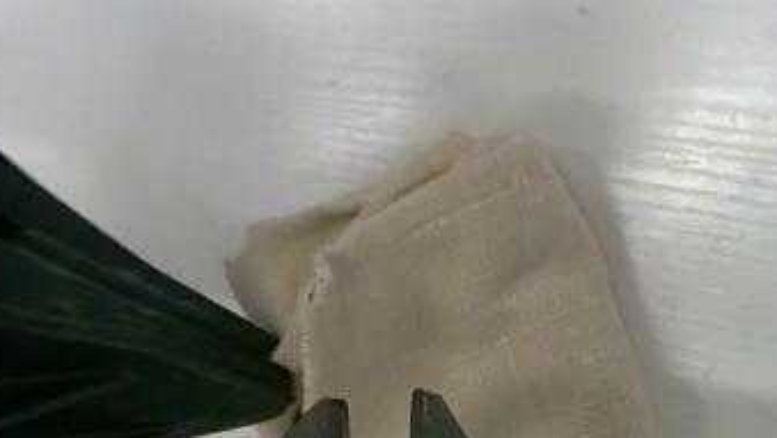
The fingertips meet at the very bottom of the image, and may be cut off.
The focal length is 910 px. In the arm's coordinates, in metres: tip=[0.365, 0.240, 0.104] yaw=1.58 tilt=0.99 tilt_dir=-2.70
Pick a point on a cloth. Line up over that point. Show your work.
Cloth: at (487, 317)
Going straight down, the gripper lands at: (515, 387)
Gap right in the image ≈ -0.006 m
Gap up in the image ≈ 0.015 m
Image right, in the arm's axes = (cos(yaw), sin(yaw)) = (cos(1.58), sin(1.58)) = (-0.009, 1.000)
Image up, in the arm's axes = (-sin(yaw), cos(yaw)) = (-1.000, -0.009)
Move = gap right × image right + gap up × image up = -0.006 × (-0.009, 1.000) + 0.015 × (-1.000, -0.009) = (-0.015, -0.006) m
Goal = tip + move = (0.365, 0.240) + (-0.015, -0.006) = (0.350, 0.234) m
Distance to move = √((-0.015)² + (-0.006)²) = 0.016 m
Lined up before moving (within 0.02 m)? 0.016 < 0.02, so yes
